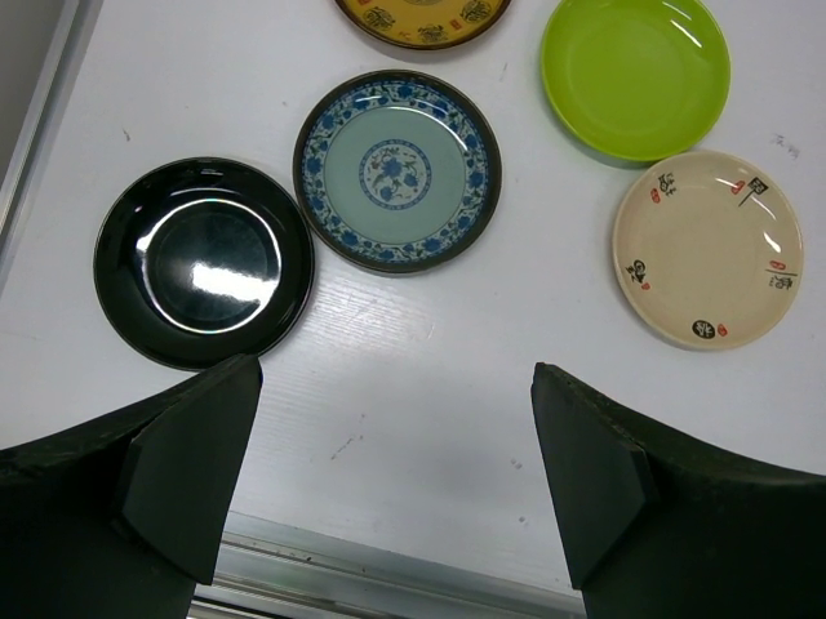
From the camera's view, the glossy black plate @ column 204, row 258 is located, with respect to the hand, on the left.
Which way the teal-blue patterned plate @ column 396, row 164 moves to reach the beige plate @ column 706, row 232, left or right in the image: right.
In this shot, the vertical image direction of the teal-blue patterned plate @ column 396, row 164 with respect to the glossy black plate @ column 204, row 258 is up.
